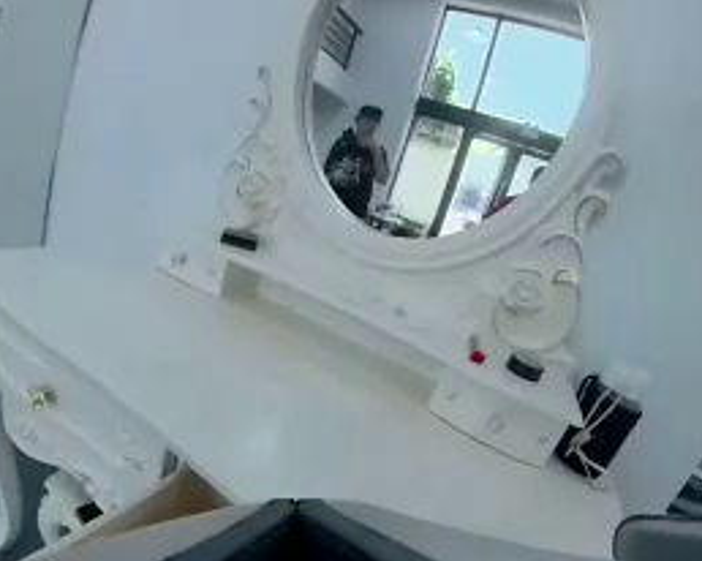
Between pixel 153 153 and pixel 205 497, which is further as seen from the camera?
pixel 153 153

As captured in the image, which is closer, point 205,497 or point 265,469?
point 265,469

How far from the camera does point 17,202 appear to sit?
96.9cm

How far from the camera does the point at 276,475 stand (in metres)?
0.340

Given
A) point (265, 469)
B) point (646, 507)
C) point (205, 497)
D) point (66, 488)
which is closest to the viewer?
point (265, 469)

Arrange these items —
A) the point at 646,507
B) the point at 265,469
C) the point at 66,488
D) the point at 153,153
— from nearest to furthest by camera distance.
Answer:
the point at 265,469 < the point at 66,488 < the point at 646,507 < the point at 153,153

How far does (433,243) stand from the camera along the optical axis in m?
0.619

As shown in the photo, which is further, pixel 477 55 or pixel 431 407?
pixel 477 55

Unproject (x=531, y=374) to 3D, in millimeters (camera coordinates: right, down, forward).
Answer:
(240, 120, 523)

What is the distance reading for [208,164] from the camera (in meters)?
0.818

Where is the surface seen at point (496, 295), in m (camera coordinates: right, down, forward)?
(0.213, 0.021, 0.598)

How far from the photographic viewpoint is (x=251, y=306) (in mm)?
685

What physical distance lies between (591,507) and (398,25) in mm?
765

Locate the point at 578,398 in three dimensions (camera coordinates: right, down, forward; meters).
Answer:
(0.321, 0.161, 0.541)

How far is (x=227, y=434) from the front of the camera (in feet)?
1.201

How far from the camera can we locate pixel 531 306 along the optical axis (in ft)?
1.863

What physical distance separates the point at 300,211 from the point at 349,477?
1.521 feet

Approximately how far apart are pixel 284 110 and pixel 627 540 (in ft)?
2.361

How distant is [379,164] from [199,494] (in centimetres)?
56.0

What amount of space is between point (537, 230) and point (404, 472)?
37.5 cm

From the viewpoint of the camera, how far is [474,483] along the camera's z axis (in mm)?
426

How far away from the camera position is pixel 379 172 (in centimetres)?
68.9

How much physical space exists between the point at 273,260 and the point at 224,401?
31.4 cm
